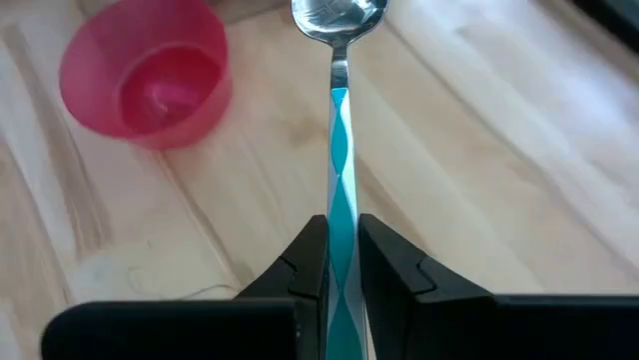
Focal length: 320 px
Q1. Estimate the real-world distance between the spot at (56, 319) and the spoon seen at (339, 110). Report lengths in inches. Answer in a sentence.
A1. The Euclidean distance from the spot at (56, 319) to the spoon seen at (339, 110) measures 3.8 inches.

Q2. What's the spatial distance between the spot at (445, 149) and the spot at (333, 209) (inches)? Answer in a sentence.
A2. The straight-line distance between the spot at (445, 149) and the spot at (333, 209) is 6.6 inches.

Q3. Roughly how far is the spot at (192, 88) from the spot at (521, 224) in the actual scene (inches)? Answer in a sentence.
A3. A string stretched from the spot at (192, 88) to the spot at (521, 224) would measure 10.5 inches.

Q4. From where the camera is, is the spot at (56, 319) the more distant one compared to the spot at (333, 209)? (yes/no)
A4. No

Q5. How far is it from the spot at (46, 302) over to the spot at (421, 132) (inches)? Answer in a sentence.
A5. The spot at (46, 302) and the spot at (421, 132) are 11.5 inches apart.

Q6. Which one is farther, camera-wise: the spoon seen at (339, 110) or the spot at (421, 132)? Answer in a sentence.
A6. Between the spoon seen at (339, 110) and the spot at (421, 132), the greater distance from the camera belongs to the spot at (421, 132).

